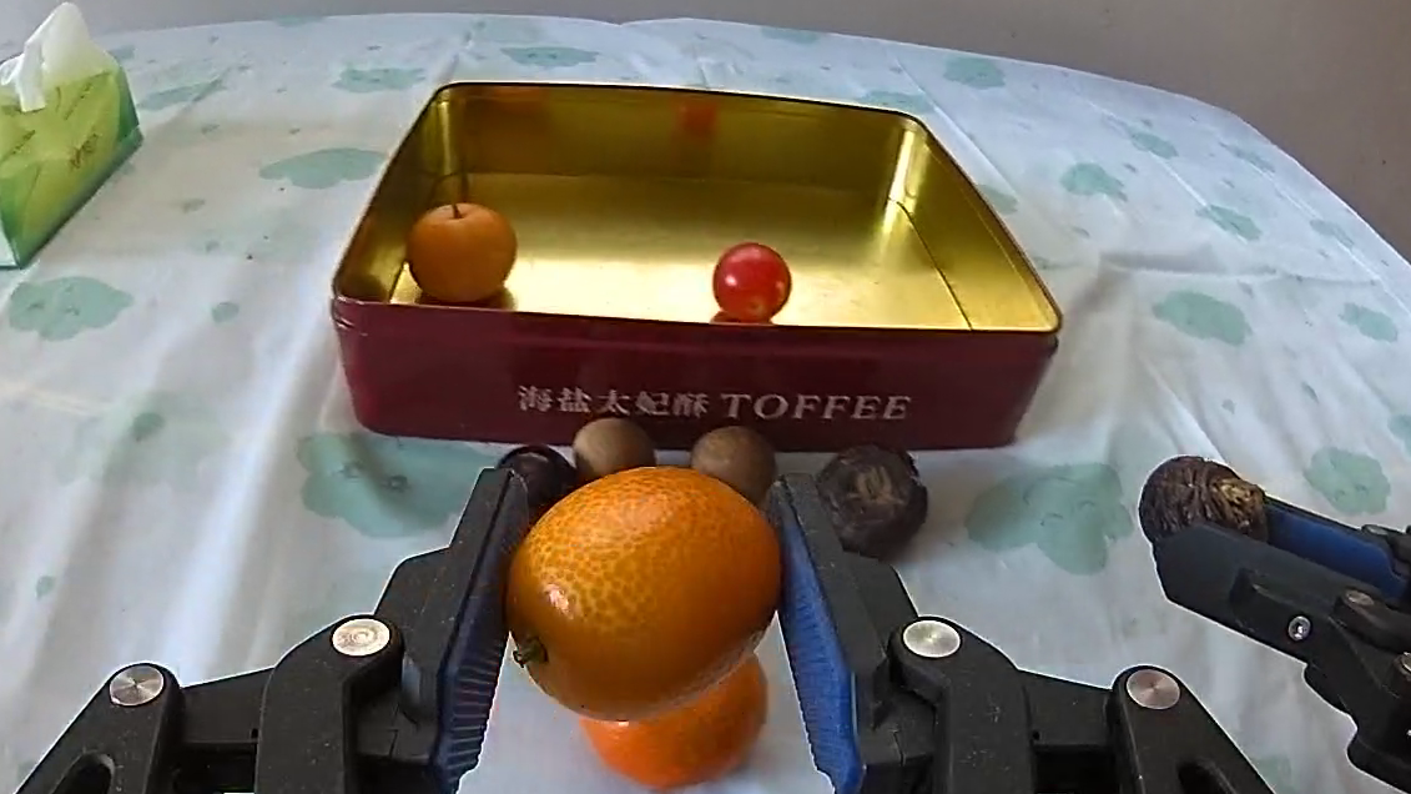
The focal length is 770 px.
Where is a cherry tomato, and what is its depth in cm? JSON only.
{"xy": [752, 282], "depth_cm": 28.1}
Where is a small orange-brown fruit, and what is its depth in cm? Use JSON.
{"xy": [641, 587], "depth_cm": 9.2}
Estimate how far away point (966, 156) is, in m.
0.446
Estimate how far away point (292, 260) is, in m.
0.306
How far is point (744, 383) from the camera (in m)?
0.225
